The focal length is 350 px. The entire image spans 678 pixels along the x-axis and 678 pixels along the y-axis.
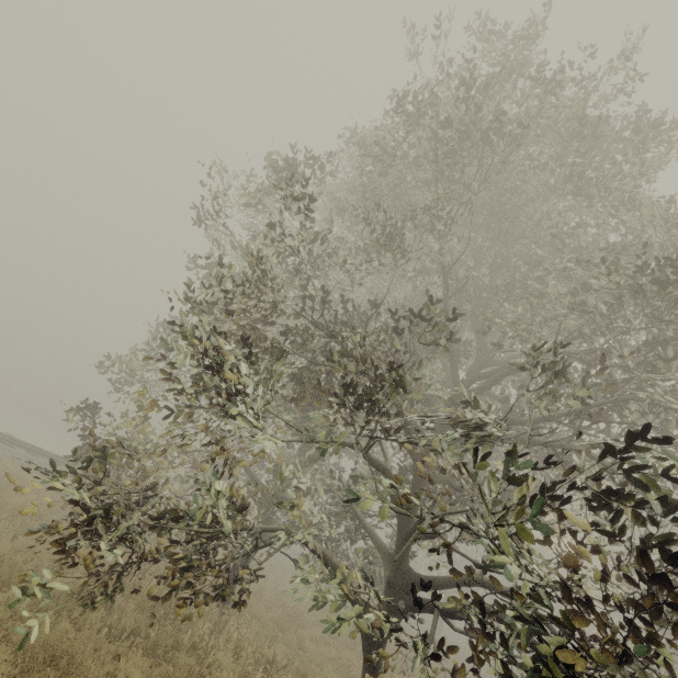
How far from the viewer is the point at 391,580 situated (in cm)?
644

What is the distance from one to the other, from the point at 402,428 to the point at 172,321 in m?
3.37

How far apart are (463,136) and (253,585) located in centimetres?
1683

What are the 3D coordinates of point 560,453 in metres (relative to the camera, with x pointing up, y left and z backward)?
(-2.50, -4.82, -7.71)

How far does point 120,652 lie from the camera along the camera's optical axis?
5.57 m

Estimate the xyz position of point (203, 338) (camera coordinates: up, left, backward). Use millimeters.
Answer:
(10, 1629, -4204)

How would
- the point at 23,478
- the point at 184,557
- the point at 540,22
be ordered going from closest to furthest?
the point at 184,557 → the point at 540,22 → the point at 23,478

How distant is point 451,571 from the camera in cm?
399

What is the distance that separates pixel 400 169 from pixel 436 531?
7.59 m

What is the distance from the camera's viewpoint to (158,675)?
5.67m

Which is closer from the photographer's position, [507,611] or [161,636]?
[507,611]

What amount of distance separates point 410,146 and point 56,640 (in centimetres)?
1021

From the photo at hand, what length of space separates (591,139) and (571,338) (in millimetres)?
4063

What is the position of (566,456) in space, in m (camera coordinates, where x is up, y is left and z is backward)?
(-2.99, -5.78, -8.97)

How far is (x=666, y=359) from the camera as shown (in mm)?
5985

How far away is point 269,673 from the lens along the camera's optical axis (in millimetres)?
7490

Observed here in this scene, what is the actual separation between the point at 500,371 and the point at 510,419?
47.1 inches

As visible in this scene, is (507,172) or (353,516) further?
(353,516)

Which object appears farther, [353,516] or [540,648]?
[353,516]

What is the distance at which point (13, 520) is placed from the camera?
30.3ft

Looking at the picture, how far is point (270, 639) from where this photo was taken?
28.5 ft

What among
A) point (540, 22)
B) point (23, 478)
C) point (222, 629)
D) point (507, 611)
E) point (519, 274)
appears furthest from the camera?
point (23, 478)
